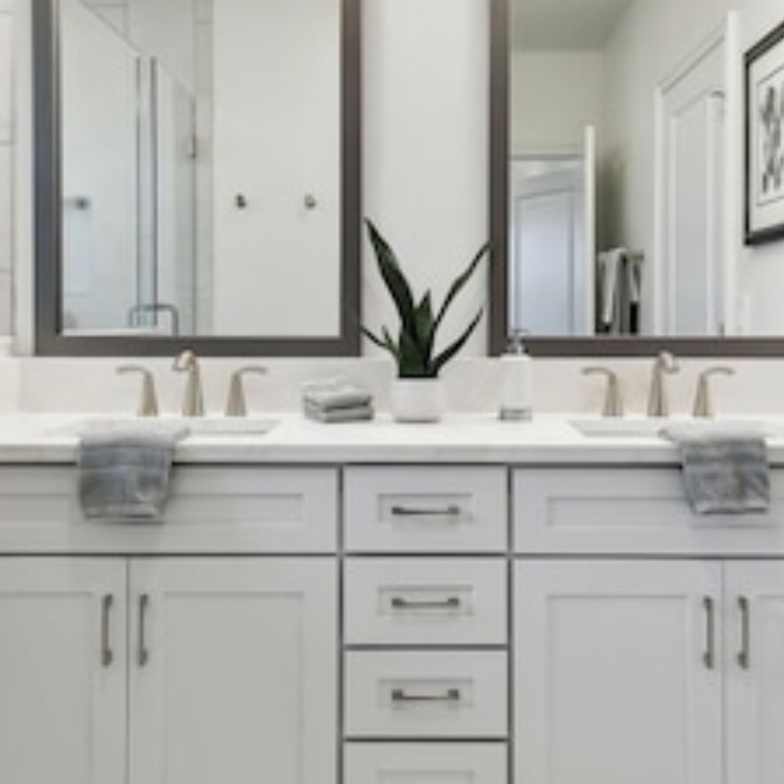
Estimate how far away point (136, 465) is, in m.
1.823
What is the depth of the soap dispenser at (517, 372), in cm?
229.3
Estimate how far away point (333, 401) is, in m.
2.248
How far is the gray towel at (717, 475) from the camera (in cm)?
182.0
